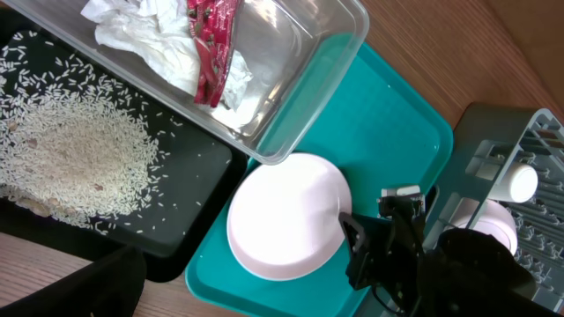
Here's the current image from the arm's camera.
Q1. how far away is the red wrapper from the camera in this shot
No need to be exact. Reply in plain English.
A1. Estimated at 0.28 m.

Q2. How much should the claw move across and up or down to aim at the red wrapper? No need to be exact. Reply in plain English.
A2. Shift it 0.07 m left and 0.08 m up.

